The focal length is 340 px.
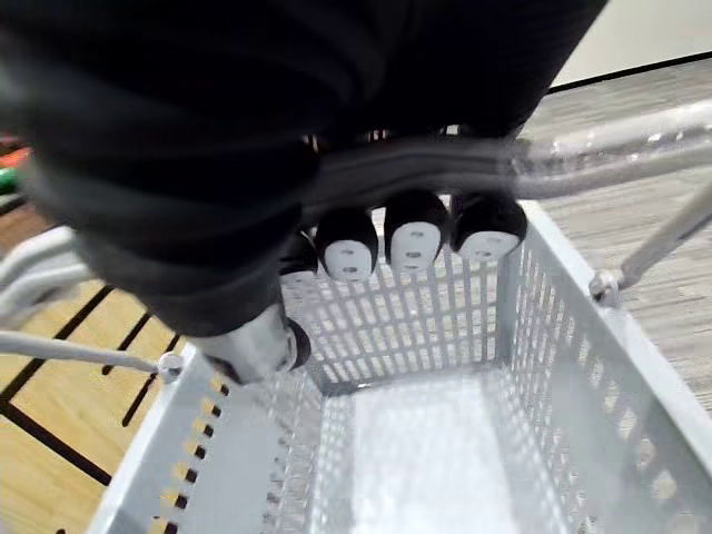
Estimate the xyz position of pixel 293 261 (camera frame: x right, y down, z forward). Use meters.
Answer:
(-0.016, -0.006, 0.102)

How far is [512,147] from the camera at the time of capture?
7.6 centimetres

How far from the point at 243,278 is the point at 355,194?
0.120ft

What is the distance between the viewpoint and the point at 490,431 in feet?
1.02

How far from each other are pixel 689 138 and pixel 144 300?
0.12 meters

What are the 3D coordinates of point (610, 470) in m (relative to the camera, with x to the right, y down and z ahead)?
(0.124, 0.090, 0.157)

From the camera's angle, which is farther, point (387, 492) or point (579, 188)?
point (387, 492)

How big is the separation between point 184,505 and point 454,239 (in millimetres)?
191

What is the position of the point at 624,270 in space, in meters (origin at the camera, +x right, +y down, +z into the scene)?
(0.123, -0.004, 0.149)

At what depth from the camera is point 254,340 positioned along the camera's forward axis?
8.3cm

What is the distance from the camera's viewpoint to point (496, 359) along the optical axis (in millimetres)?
346

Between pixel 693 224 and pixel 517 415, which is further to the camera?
pixel 517 415

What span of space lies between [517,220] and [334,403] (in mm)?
325

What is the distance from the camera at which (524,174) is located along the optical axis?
7.7 cm

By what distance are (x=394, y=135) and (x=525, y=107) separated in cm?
2.9

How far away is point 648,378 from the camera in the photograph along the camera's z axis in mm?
120

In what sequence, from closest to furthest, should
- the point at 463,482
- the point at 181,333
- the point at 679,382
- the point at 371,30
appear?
1. the point at 371,30
2. the point at 181,333
3. the point at 679,382
4. the point at 463,482

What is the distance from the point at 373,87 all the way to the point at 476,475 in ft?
1.08

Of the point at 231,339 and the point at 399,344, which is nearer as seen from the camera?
the point at 231,339

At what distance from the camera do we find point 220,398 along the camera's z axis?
22.0cm

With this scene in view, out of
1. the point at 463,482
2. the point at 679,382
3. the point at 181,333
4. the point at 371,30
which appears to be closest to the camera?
the point at 371,30

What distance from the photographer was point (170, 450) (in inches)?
6.97

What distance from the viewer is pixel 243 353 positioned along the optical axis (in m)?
0.09
